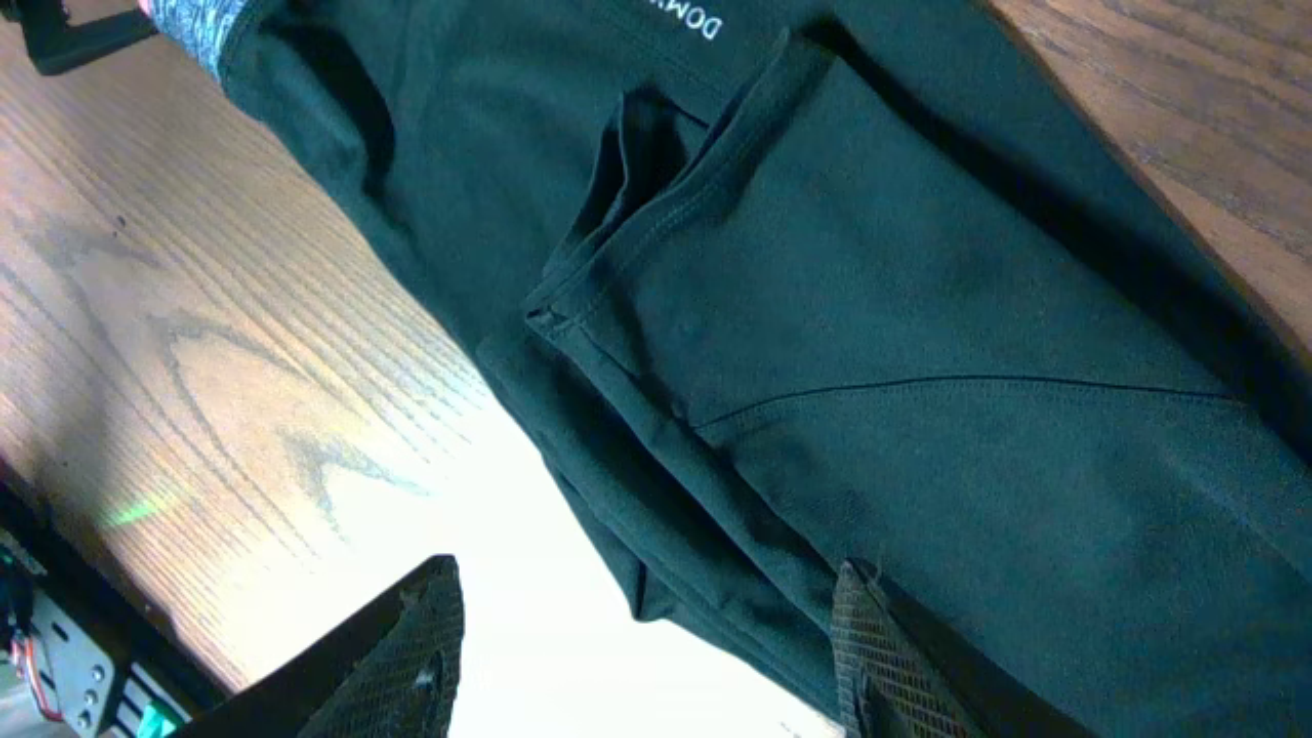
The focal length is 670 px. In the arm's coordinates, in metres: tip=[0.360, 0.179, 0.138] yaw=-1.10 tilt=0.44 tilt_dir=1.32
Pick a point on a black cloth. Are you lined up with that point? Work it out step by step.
Black cloth: pixel (849, 331)
Going straight down, the gripper lands at: (787, 416)
Gap right in the image ≈ 0.019 m
Gap up in the image ≈ 0.028 m
Image right, in the arm's axes = (cos(yaw), sin(yaw)) = (cos(-1.10), sin(-1.10)) = (0.454, -0.891)
Image up, in the arm's axes = (-sin(yaw), cos(yaw)) = (0.891, 0.454)
Move = gap right * image right + gap up * image up = 0.019 * (0.454, -0.891) + 0.028 * (0.891, 0.454) = (0.034, -0.004) m
Target = tip + move = (0.360, 0.179) + (0.034, -0.004) = (0.394, 0.175) m
Distance to move = sqrt(0.034^2 + (-0.004)^2) = 0.034 m
Lined up (within 0.02 m)? 0.034 >= 0.02, so no
